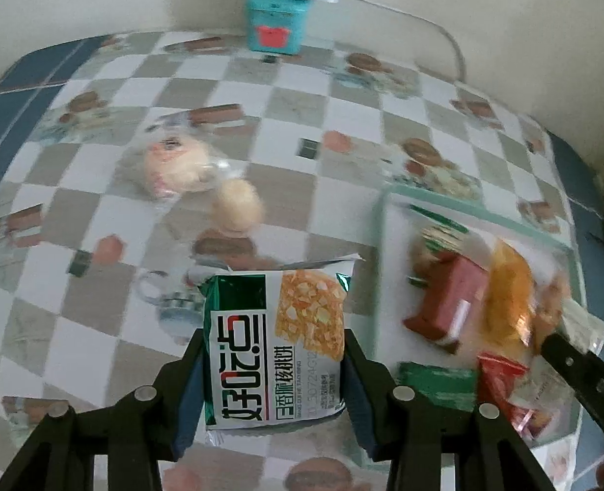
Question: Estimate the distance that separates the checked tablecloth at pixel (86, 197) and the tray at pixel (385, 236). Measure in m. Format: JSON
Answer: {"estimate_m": 0.287}

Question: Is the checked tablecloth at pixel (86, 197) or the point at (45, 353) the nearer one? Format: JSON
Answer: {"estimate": "point at (45, 353)"}

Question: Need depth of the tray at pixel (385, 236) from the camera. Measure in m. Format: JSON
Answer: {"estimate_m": 0.260}

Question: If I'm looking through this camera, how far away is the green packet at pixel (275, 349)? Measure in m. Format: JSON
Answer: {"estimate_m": 0.095}

